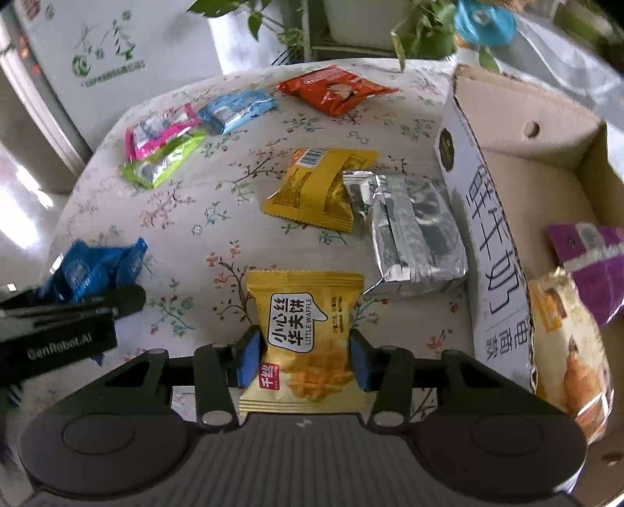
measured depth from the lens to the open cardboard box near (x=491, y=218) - 5.1in.
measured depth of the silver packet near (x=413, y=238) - 6.2in.
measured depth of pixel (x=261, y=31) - 15.7in.
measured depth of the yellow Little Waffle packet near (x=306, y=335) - 5.3in.
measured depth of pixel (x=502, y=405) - 2.0in.
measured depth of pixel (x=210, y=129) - 10.9in.
